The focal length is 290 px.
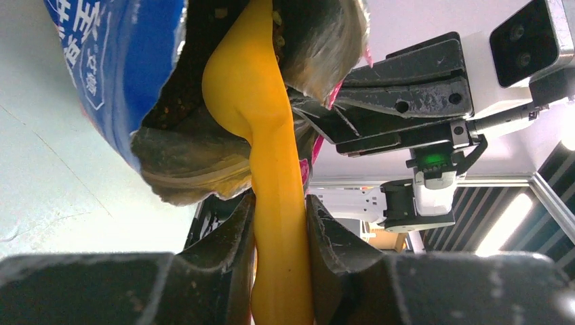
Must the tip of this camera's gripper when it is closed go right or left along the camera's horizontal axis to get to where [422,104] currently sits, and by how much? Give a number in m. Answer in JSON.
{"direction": "right", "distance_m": 0.090}

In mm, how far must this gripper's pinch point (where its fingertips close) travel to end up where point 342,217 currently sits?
428

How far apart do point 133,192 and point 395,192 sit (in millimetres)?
447

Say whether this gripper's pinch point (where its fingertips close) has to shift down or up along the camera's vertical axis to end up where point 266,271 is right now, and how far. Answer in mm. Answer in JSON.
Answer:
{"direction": "down", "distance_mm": 22}

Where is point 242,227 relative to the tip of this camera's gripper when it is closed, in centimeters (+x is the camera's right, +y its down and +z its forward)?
(-1.3, 0.4, -5.3)

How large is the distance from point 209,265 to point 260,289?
4.8cm

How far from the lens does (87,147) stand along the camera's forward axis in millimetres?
259

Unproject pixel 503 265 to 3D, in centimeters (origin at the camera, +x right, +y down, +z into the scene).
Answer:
(2.4, 1.2, 3.3)

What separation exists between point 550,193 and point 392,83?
98.5 centimetres

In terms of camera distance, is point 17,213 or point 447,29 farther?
point 447,29

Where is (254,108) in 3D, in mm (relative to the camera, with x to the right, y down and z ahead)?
(-17, -27, 144)

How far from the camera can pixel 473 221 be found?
305.9cm

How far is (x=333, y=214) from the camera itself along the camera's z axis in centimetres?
55.3

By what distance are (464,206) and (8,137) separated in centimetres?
374.2

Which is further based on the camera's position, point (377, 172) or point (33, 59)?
point (377, 172)

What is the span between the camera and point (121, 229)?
30.6 centimetres

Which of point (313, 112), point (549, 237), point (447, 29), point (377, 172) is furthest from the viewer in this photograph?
point (549, 237)

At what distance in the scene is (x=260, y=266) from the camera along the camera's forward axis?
0.353ft

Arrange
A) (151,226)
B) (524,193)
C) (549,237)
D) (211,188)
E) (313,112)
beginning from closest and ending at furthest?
(211,188)
(313,112)
(151,226)
(549,237)
(524,193)

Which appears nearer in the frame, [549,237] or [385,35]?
[385,35]

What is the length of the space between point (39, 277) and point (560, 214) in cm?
112.5

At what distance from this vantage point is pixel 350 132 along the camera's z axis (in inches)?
9.03

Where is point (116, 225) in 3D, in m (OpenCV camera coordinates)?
(-0.179, 0.064, 0.300)

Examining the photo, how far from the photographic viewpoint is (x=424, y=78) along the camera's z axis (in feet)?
0.635

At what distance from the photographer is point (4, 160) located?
188 millimetres

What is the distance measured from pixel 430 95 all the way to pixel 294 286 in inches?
6.05

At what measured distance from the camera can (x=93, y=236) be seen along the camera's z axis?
26.5 centimetres
